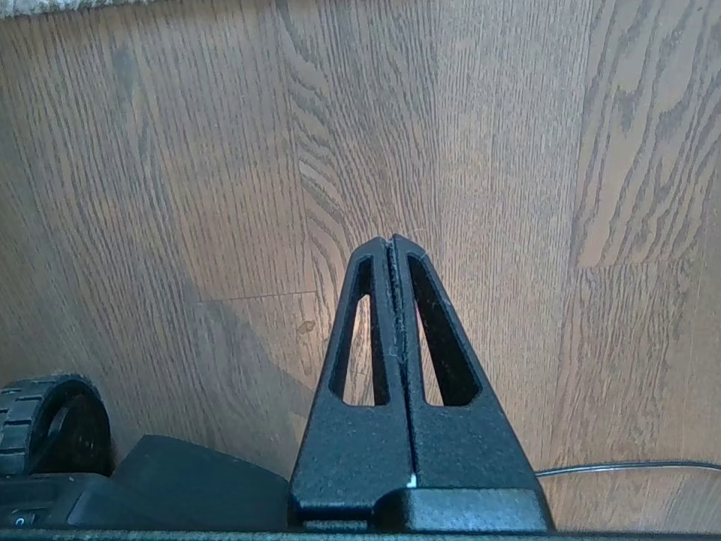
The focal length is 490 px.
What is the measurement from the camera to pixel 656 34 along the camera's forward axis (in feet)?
1.317

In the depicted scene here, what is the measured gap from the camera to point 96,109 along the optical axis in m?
0.417

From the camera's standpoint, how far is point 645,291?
0.492 meters

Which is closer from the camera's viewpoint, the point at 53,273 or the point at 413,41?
the point at 413,41

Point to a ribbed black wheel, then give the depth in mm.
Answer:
(39, 429), 433 mm

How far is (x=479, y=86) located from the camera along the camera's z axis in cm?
41.4

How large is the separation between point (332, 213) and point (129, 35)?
0.225 metres

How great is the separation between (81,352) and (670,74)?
629mm

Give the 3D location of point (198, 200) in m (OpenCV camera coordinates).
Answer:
(-0.153, -0.066, 0.451)

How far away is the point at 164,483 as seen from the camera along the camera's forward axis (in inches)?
17.99

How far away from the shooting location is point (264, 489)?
0.521 m

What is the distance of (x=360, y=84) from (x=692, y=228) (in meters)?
0.345

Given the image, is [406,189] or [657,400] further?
[657,400]

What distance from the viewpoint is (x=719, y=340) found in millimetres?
520

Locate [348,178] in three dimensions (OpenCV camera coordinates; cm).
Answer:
(-1.2, -8.4, 44.4)

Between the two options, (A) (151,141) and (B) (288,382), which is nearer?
(A) (151,141)

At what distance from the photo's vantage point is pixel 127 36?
1.294 feet

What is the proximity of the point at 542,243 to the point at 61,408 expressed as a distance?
0.492 metres
